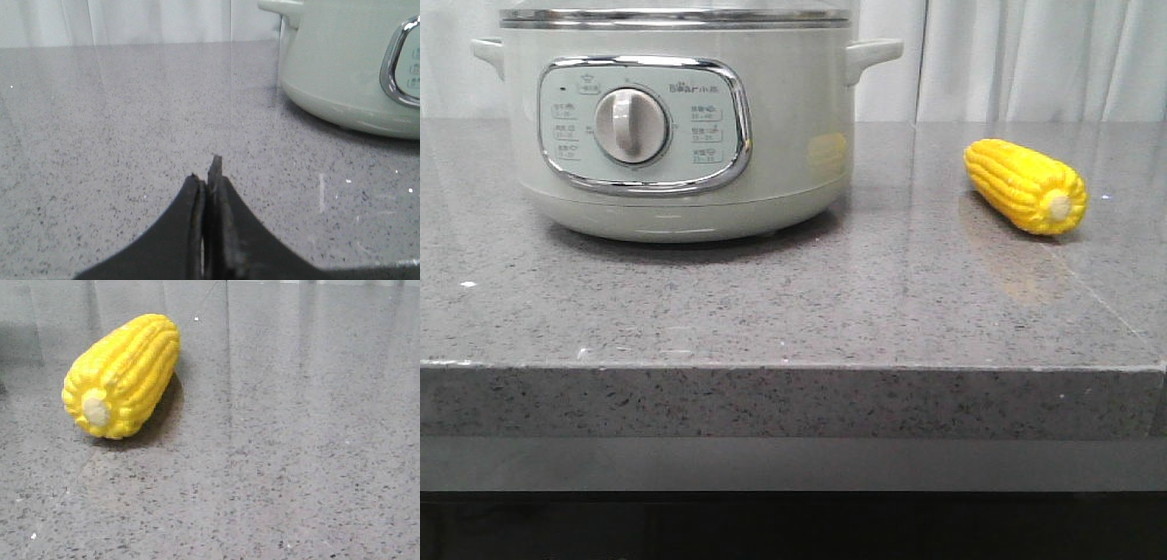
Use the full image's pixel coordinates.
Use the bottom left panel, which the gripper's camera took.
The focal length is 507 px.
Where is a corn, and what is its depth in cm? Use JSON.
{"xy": [125, 375], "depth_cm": 28.6}
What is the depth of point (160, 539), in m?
0.230
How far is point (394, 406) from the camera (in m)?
0.358
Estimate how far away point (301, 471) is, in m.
0.282
